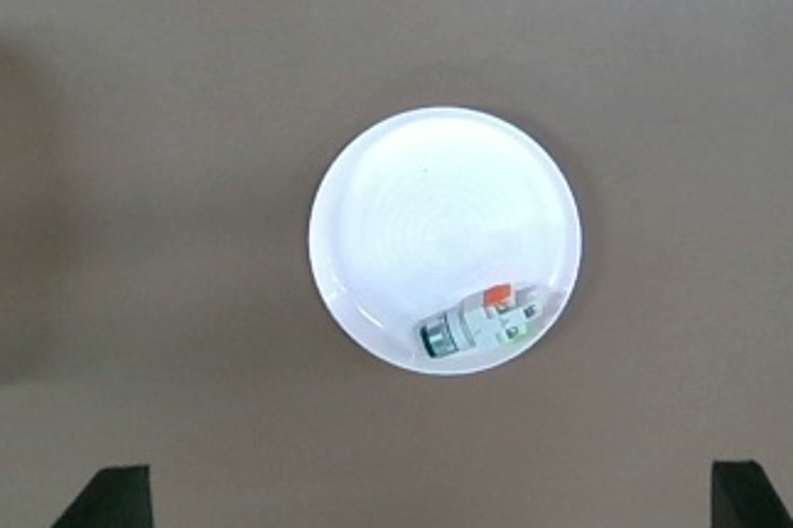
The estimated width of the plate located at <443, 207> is 18 centimetres.
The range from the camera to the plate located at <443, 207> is 65 centimetres.
